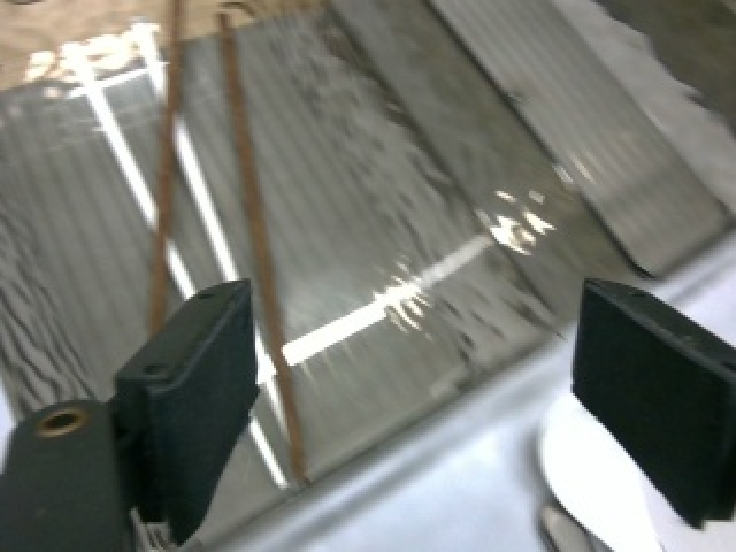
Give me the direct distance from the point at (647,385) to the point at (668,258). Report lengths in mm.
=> 228mm
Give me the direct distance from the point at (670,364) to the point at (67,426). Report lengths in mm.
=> 86mm
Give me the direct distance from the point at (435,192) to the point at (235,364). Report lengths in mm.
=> 196mm
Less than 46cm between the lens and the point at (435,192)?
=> yes
